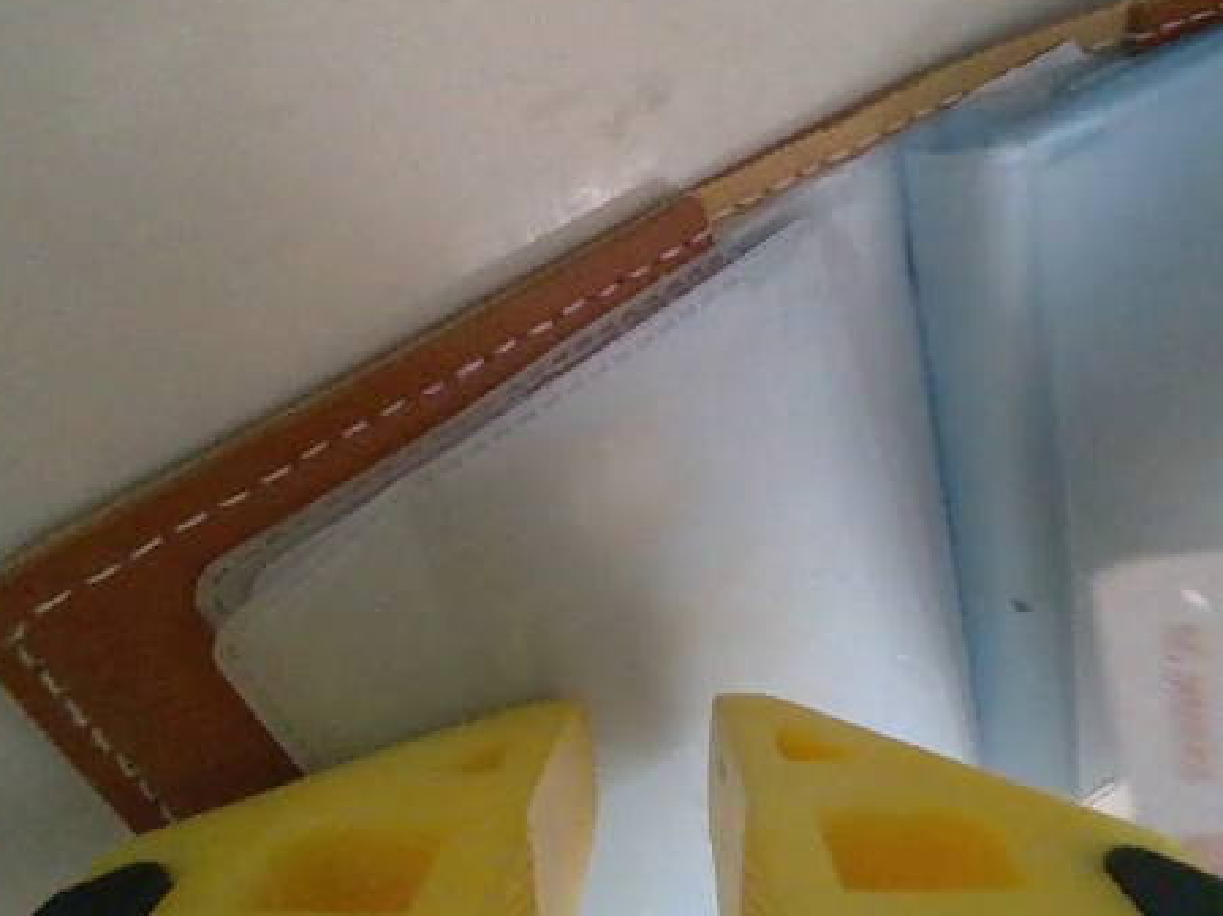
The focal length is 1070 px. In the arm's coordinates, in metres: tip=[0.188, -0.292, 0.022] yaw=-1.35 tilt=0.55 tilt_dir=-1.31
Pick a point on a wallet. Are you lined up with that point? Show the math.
Wallet: pixel (1118, 284)
Going straight down, the gripper lands at: (615, 725)
Error right in the picture ≈ 0.047 m
Error up in the picture ≈ 0.036 m
Picture right, in the arm's axes = (cos(yaw), sin(yaw)) = (cos(-1.35), sin(-1.35)) = (0.219, -0.976)
Picture up, in the arm's axes = (-sin(yaw), cos(yaw)) = (0.976, 0.219)
Move = error right × picture right + error up × picture up = 0.047 × (0.219, -0.976) + 0.036 × (0.976, 0.219) = (0.045, -0.038) m
New position = tip + move = (0.188, -0.292) + (0.045, -0.038) = (0.233, -0.330) m
Length of the move = √(0.045² + (-0.038)²) = 0.059 m
Lined up (within 0.02 m)? 0.059 ≥ 0.02, so no
